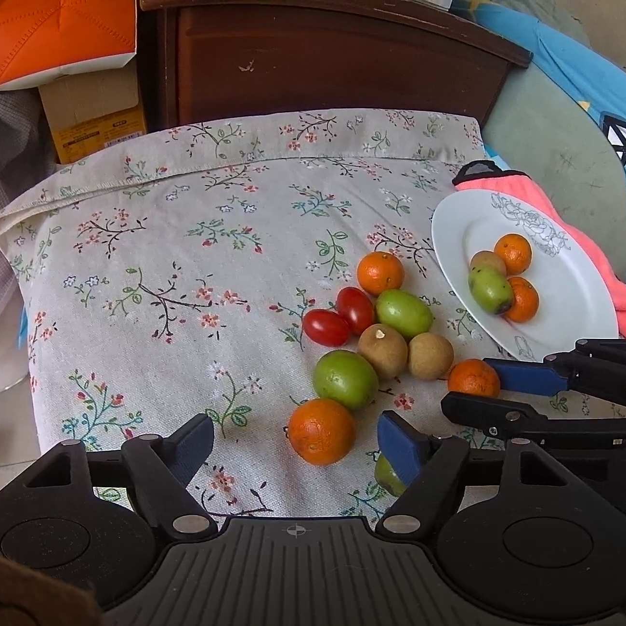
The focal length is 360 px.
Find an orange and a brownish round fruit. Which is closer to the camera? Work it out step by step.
Orange: pixel (322, 429), depth ≈ 15.2 cm
Brownish round fruit: pixel (432, 355), depth ≈ 18.4 cm
Depths: 15.2 < 18.4
Closer to the camera: orange
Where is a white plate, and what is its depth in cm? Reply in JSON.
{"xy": [576, 309], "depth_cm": 24.9}
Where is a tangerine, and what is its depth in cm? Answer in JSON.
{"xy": [472, 377], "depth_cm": 17.9}
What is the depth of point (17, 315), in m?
0.407
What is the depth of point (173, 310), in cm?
20.5
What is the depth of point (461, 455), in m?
0.087
